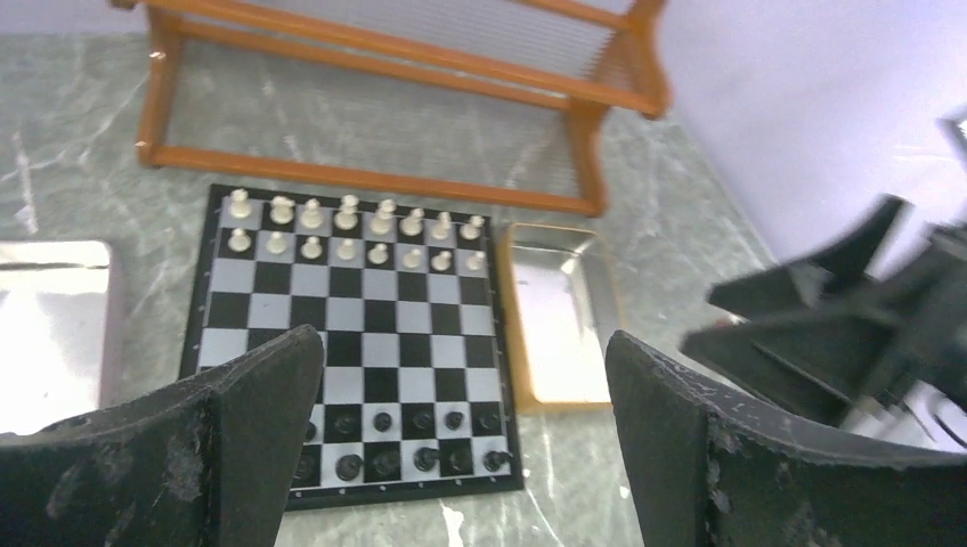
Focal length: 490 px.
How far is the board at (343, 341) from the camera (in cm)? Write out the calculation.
Physical size ~ 28.2 cm
Edges: (331, 197), (358, 504)
Size in pixels = sqrt((358 - 331)**2 + (504 - 197)**2) = 308 px
Distance from the camera = focal length * physical size / size in pixels = 490 * 28.2 / 308 = 44.9 cm
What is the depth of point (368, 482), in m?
0.39
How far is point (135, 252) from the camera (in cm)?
41.9
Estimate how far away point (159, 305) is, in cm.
40.7
